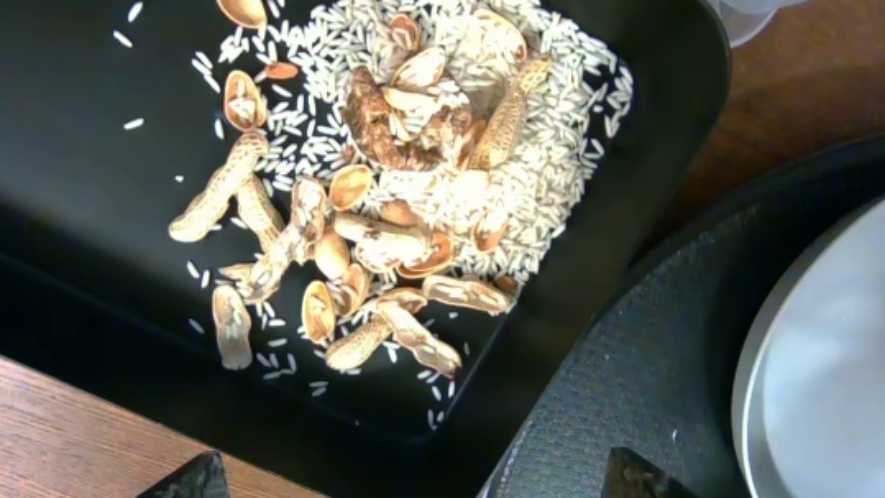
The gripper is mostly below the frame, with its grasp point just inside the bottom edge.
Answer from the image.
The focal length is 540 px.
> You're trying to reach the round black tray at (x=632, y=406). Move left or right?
Right.
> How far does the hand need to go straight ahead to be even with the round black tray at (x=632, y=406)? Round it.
Approx. 11 cm.
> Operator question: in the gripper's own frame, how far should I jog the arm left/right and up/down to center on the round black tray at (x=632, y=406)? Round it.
Right: 9 cm and down: 7 cm.
